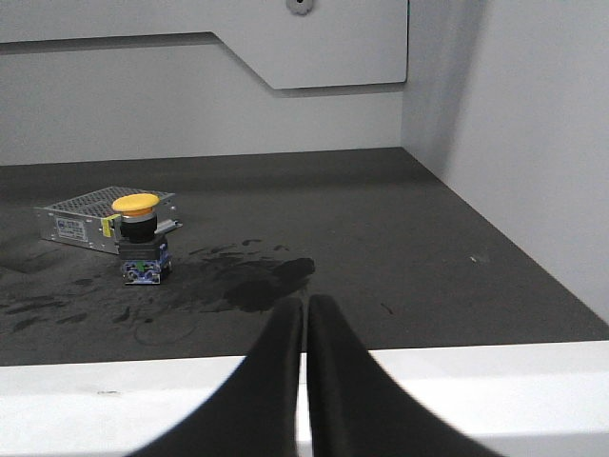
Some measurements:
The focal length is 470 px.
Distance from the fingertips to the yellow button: thirty-two centimetres.
